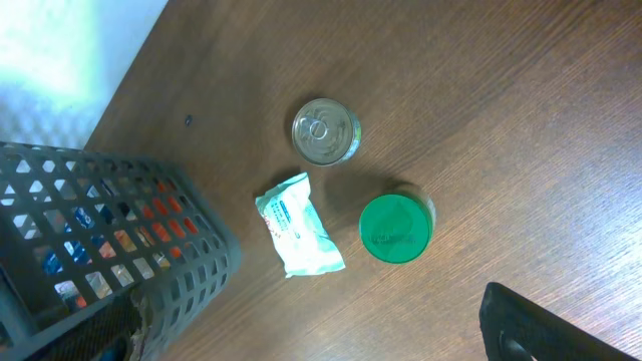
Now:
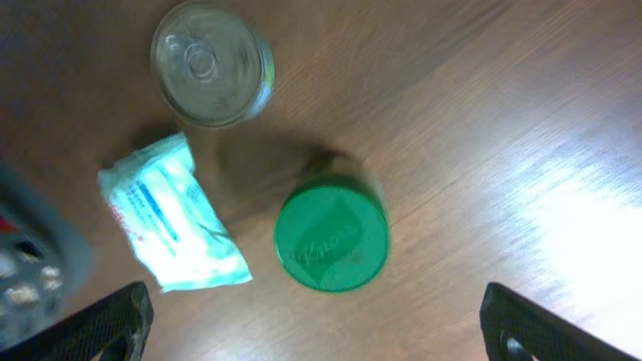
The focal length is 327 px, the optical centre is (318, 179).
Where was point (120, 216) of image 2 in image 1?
[267, 220]
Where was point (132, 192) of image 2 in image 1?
[275, 204]
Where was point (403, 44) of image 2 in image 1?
[444, 110]
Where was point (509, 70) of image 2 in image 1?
[521, 121]
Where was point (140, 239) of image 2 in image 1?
[278, 236]
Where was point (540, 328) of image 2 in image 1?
on the gripper
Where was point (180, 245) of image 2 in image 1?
[301, 241]
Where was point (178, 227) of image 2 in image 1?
[300, 229]
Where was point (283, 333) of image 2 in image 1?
[368, 319]
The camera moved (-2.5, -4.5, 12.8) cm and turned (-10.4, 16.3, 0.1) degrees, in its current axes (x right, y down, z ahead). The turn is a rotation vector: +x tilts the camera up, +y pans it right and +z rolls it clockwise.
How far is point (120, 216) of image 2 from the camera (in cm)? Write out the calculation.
Match in image 1: (267, 220)
Lens distortion: small
With the camera's turn undone = (267, 220) rotated by (10.4, -16.3, -0.1) degrees = (165, 161)
Parallax in y = 161 - 216 = -55 px
Pixels from centre = 161 - 179 = -18 px
Depth = (focal length · move down - pixels from centre · move ahead) / parallax = (327 · (-4.5) - (-18) · 12.8) / (-55) = (-1471.5 - (-230.4)) / (-55) = -1241.1 / (-55) = 22.6 cm
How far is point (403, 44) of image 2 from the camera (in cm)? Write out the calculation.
Match in image 1: (444, 110)
Lens distortion: small
With the camera's turn undone = (444, 110) rotated by (10.4, -16.3, -0.1) degrees = (349, 51)
Parallax in x = 349 - 403 = -54 px
Pixels from centre = 349 - 318 = 31 px
Depth = (focal length · move right - pixels from centre · move ahead) / parallax = (327 · (-2.5) - 31 · 12.8) / (-54) = (-817.5 - 396.8) / (-54) = -1214.3 / (-54) = 22.5 cm
